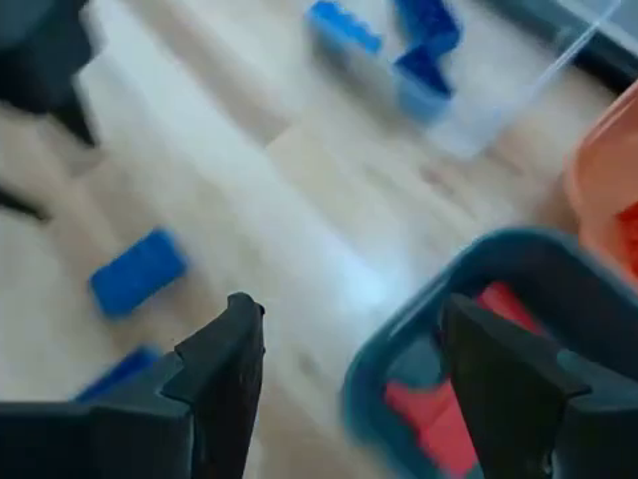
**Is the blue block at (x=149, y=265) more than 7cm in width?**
No

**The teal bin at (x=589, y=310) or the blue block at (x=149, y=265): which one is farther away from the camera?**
blue block

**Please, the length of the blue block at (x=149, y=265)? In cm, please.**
6.5

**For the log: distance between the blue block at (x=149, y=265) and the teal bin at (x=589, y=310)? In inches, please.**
10.7

